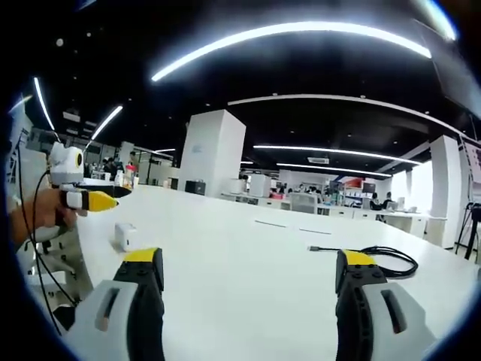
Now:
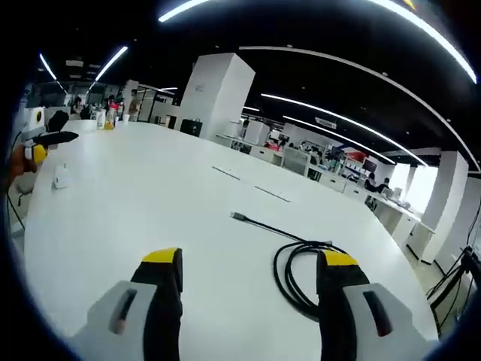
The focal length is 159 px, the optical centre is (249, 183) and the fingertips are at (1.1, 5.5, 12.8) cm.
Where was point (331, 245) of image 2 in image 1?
[381, 247]
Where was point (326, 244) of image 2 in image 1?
[377, 247]
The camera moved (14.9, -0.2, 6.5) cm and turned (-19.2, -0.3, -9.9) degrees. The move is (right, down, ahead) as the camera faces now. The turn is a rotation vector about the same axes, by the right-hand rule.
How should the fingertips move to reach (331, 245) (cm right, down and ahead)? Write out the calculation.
Match in image 1: (381, 247)
Lens distortion: too large to triangulate
Depth ≈ 24.8 cm
Right of the camera ≈ 15.0 cm
Down from the camera ≈ 11.4 cm
From the fingertips = (right, down, depth) − fingertips = (15.0, 11.4, 24.8) − (1.1, 5.5, 12.8) = (13.9, 5.9, 12.0) cm
Between the fingers? no
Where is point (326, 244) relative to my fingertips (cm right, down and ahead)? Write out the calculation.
Match in image 1: (377, 247)
Lens distortion: too large to triangulate
Depth ≈ 25.2 cm
Right of the camera ≈ 14.2 cm
Down from the camera ≈ 11.2 cm
From the fingertips = (right, down, depth) − fingertips = (14.2, 11.2, 25.2) − (1.1, 5.5, 12.8) = (13.1, 5.7, 12.4) cm
Between the fingers? no
